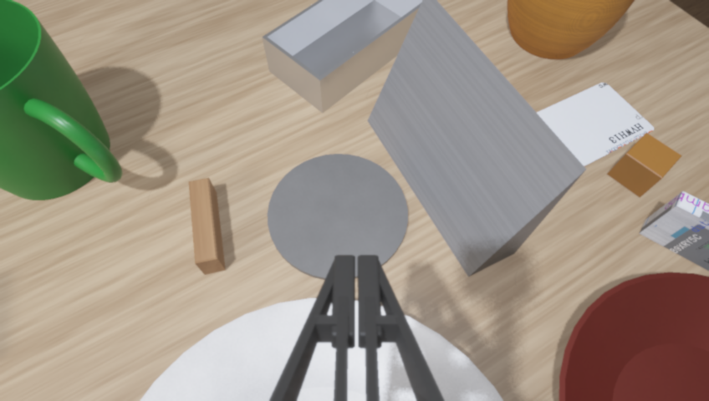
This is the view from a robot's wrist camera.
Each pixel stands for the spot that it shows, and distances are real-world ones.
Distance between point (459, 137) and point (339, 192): 88 mm
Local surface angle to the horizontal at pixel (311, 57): 0°
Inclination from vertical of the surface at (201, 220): 90°
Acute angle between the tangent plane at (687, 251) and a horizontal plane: 90°
